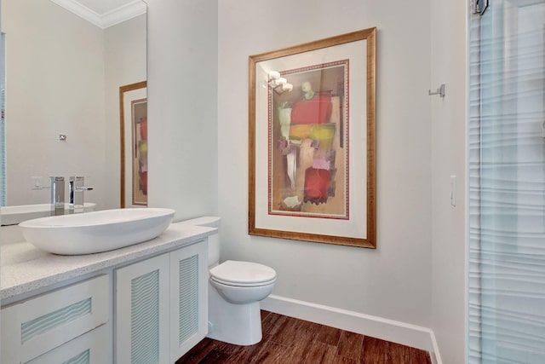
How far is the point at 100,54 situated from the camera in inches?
59.5

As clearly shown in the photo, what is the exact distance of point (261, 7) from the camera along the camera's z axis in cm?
225

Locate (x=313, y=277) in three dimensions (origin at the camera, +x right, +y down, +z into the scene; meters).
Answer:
(0.32, 0.74, 2.07)

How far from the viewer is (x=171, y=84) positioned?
1975mm

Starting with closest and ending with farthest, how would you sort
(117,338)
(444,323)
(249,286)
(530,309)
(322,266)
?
(530,309), (117,338), (444,323), (249,286), (322,266)

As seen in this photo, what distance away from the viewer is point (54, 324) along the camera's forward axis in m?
0.88

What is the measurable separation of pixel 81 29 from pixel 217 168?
134cm

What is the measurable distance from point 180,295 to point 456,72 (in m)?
1.63

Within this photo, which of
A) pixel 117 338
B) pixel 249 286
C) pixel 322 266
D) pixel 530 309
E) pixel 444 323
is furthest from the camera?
pixel 322 266

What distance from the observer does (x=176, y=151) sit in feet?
6.64

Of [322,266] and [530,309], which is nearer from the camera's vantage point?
[530,309]

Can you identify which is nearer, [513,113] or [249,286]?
[513,113]

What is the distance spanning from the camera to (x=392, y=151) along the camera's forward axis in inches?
71.4

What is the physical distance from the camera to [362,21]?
1.88 m

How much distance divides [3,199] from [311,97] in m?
1.86

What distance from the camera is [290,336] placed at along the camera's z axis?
6.14 feet

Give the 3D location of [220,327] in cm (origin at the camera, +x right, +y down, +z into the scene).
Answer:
(-36, 101, 184)

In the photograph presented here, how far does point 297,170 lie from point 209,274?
3.27ft

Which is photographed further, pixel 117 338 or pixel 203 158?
pixel 203 158

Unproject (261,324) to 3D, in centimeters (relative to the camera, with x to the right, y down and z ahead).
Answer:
(-8, 103, 193)

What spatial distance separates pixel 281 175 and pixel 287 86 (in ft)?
2.34

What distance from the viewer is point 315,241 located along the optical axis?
204 cm

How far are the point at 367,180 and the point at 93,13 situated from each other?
195cm
